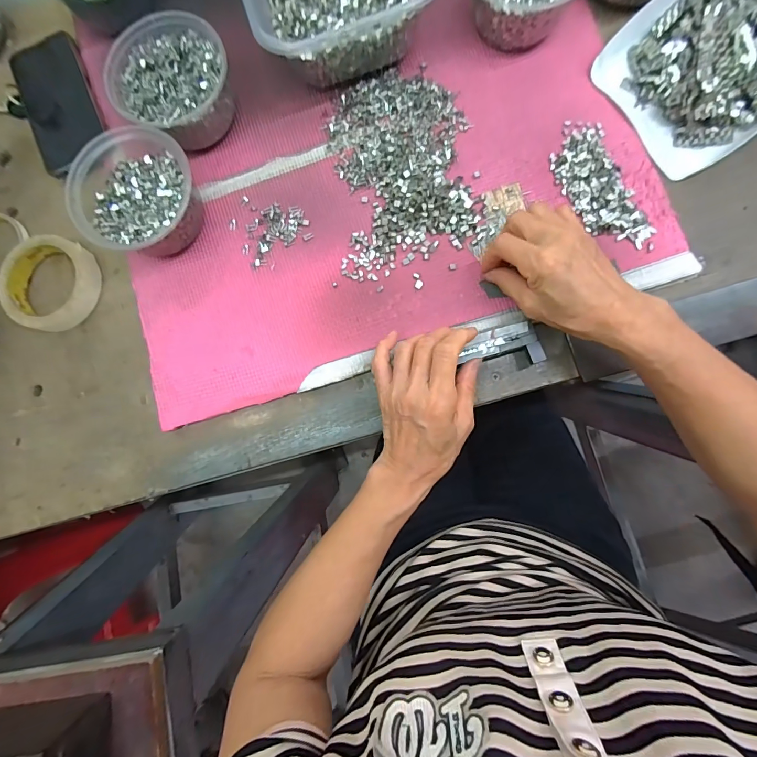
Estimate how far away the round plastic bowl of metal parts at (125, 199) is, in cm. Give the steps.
Edges: (65, 200), (202, 200)
Real size ≈ 13.2 cm
Size in the image = 202 - 65 = 137 px
Focal length ≈ 380 px
Depth = focal length × real size / size in the image = 380 × 13.2 / 137 = 36.6 cm
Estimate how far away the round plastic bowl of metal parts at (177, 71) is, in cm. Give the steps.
Edges: (184, 11), (184, 150)
Real size ≈ 13.8 cm
Size in the image = 150 - 11 = 139 px
Depth = focal length × real size / size in the image = 380 × 13.8 / 139 = 37.7 cm
